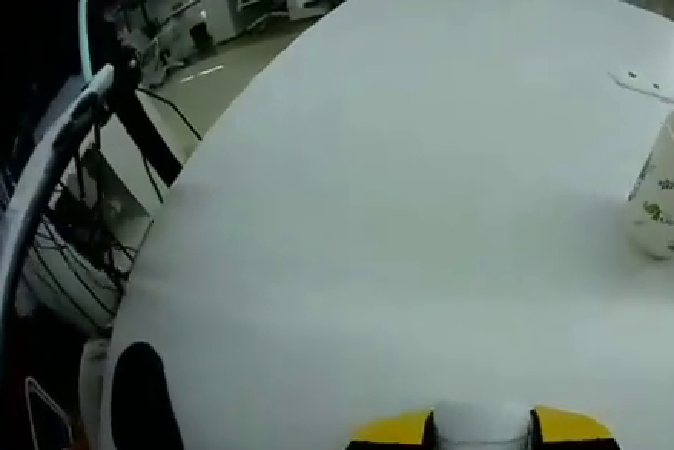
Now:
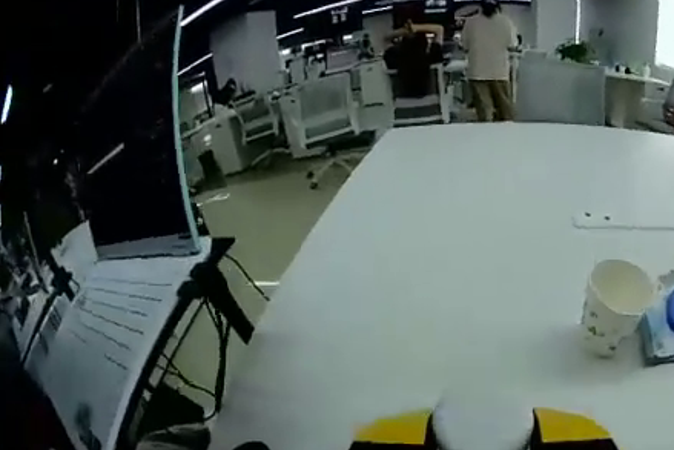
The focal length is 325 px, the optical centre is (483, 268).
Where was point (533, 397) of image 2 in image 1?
[547, 301]
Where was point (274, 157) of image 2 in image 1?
[270, 20]
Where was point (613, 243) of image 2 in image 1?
[663, 115]
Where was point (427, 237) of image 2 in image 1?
[417, 62]
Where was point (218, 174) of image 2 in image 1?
[210, 43]
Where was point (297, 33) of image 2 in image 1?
out of view
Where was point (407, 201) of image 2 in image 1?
[400, 29]
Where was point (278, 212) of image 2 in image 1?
hidden
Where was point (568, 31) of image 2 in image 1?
out of view
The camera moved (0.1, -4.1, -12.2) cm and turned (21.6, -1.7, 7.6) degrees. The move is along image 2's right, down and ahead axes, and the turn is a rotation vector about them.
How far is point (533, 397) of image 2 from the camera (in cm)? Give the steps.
Match in image 1: (547, 301)
Lens distortion: too large to triangulate
Estimated depth ≈ 28.3 cm
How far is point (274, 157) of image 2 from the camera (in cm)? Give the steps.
Match in image 1: (270, 20)
Lens distortion: too large to triangulate
Estimated depth ≈ 312.4 cm
